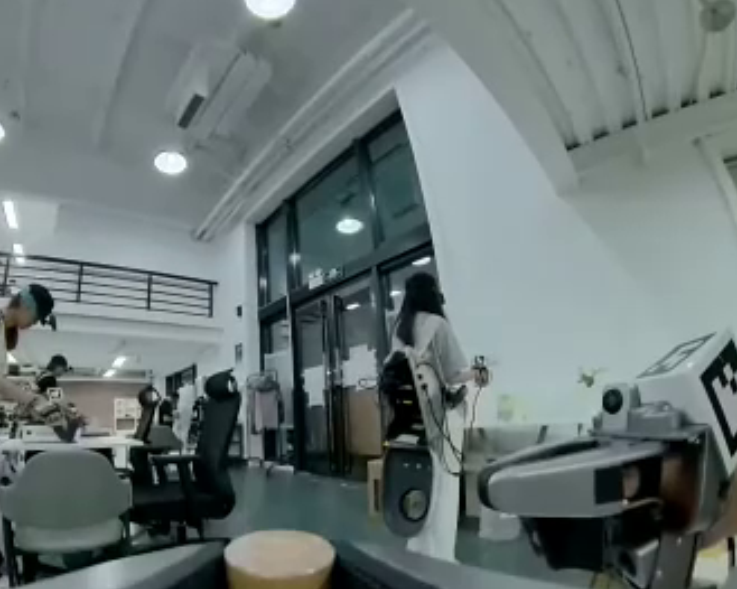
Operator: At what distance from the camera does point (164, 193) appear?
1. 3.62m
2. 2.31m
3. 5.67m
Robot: 3
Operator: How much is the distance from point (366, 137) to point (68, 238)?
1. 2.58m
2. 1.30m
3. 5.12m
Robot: 3
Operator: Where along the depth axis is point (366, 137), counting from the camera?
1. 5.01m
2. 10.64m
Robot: 1
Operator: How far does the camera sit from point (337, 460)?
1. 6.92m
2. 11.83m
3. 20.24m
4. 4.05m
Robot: 4
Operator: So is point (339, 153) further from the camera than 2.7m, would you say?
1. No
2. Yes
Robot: 2
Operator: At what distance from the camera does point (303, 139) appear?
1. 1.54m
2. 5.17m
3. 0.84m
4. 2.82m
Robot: 2
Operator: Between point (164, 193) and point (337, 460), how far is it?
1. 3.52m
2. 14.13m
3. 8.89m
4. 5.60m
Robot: 4
